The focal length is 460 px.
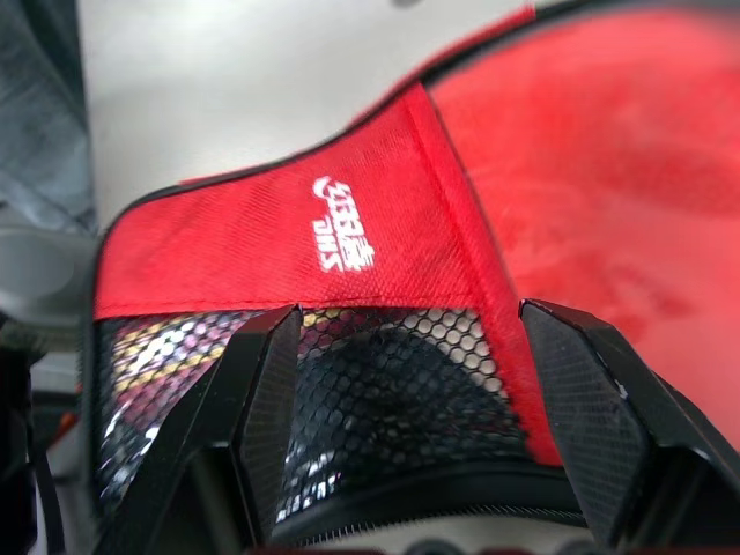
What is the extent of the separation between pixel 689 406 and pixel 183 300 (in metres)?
0.133

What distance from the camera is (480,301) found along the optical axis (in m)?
0.131

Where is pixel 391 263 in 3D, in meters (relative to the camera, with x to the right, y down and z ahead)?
(0.008, -0.004, 0.139)

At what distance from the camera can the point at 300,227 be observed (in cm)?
14.9

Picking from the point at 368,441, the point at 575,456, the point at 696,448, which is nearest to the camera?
the point at 696,448

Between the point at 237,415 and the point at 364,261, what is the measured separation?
0.082 metres

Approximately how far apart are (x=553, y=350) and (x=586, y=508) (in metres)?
0.028

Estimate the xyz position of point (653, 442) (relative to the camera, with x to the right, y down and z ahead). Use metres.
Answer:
(0.039, 0.022, 0.060)

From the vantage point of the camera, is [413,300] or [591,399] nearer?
[591,399]

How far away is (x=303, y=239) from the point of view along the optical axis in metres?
0.147

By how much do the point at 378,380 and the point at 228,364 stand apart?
6.8cm

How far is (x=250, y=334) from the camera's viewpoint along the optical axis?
0.268 feet

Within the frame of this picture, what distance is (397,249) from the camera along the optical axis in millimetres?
140

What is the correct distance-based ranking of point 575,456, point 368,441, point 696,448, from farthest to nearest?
point 368,441 > point 575,456 > point 696,448

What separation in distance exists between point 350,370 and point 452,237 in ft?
0.165

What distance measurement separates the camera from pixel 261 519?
0.070m

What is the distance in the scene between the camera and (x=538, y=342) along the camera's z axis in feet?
0.330

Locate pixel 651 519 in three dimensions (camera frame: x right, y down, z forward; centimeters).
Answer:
(4.1, 3.5, 6.5)

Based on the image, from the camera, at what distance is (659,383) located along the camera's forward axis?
0.068 metres

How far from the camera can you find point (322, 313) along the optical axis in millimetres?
139

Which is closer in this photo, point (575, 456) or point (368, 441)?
point (575, 456)

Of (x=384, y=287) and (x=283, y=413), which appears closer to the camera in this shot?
(x=283, y=413)

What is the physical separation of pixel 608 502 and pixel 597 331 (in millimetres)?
27
